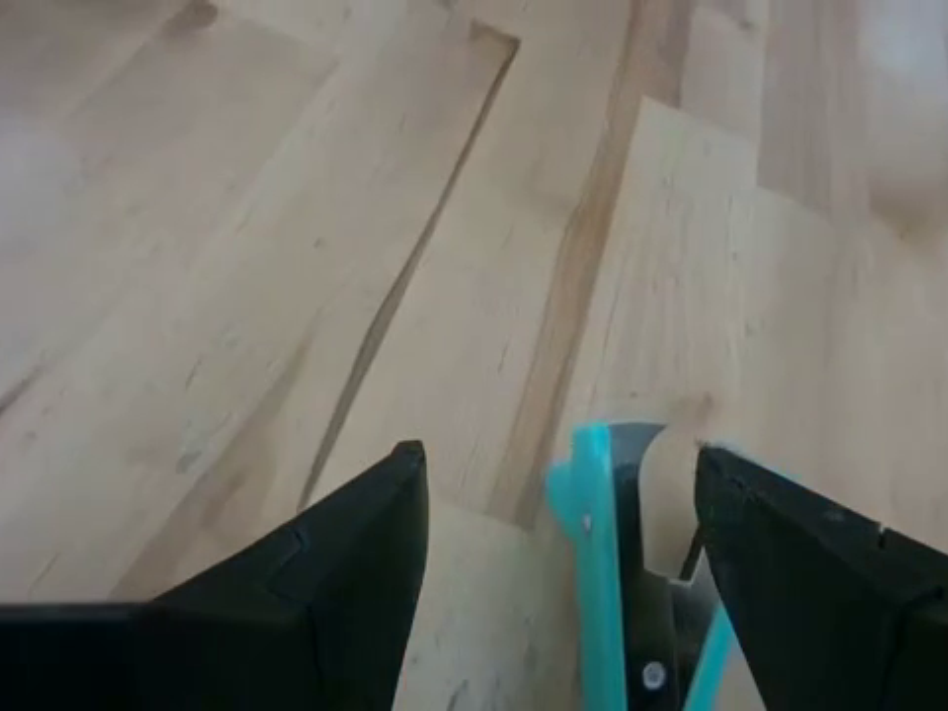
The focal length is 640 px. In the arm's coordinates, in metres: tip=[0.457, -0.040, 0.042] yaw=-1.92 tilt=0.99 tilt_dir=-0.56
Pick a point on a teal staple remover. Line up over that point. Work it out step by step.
Teal staple remover: pixel (591, 538)
Going straight down, the gripper lands at: (489, 556)
Gap right in the picture ≈ 0.017 m
Gap up in the picture ≈ 0.000 m
Picture right, in the arm's axes = (cos(yaw), sin(yaw)) = (cos(-1.92), sin(-1.92)) = (-0.342, -0.940)
Picture up, in the arm's axes = (-sin(yaw), cos(yaw)) = (0.940, -0.342)
Move = gap right × picture right + gap up × picture up = 0.017 × (-0.342, -0.940) + 0.000 × (0.940, -0.342) = (-0.006, -0.016) m
New position = tip + move = (0.457, -0.040) + (-0.006, -0.016) = (0.451, -0.056) m
Distance to move = √((-0.006)² + (-0.016)²) = 0.017 m
Lined up already (within 0.02 m)? 0.017 < 0.02, so yes
